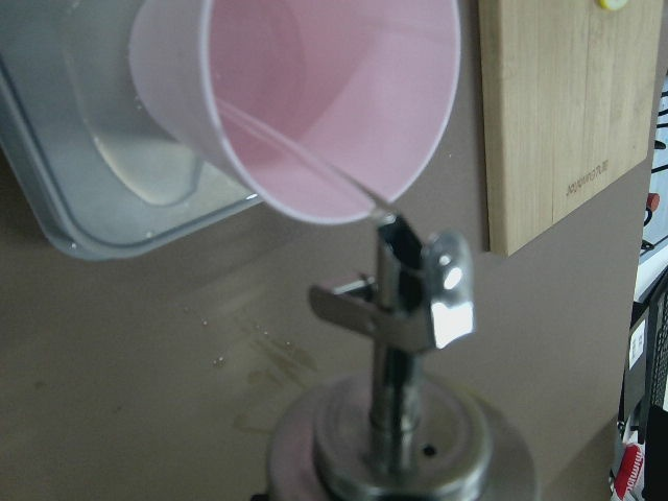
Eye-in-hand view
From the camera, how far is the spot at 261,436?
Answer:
About 30 cm
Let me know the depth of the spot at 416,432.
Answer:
About 15 cm
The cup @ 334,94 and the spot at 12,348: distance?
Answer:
About 17 cm
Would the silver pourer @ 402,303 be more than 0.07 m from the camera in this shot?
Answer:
Yes
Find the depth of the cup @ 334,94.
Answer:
About 17 cm
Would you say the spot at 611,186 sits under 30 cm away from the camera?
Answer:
No
